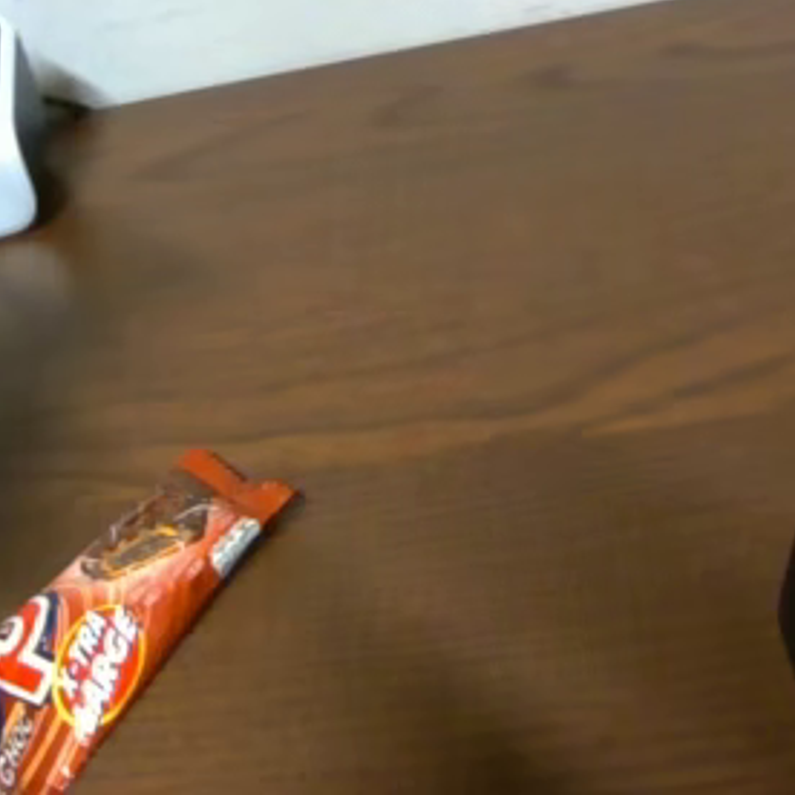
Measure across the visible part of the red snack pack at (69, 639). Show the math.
Actual size ≈ 4.1 cm
Edges: (27, 602), (132, 696)
Size in pixels = √((132 - 27)² + (696 - 602)²) = 141 px
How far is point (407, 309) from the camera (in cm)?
37.8
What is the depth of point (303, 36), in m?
0.585
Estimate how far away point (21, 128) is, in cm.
48.9
